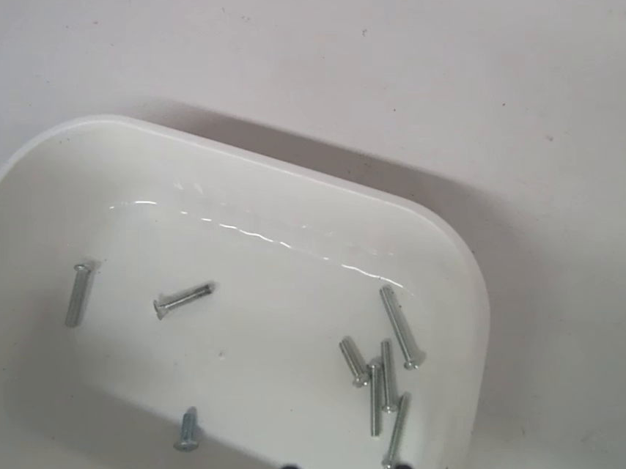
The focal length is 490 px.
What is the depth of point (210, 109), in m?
0.344
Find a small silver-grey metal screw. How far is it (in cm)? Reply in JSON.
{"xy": [168, 302], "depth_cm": 28.0}
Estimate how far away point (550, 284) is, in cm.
28.5
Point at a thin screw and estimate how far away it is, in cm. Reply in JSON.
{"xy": [413, 351], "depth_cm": 26.5}
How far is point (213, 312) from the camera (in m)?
0.279
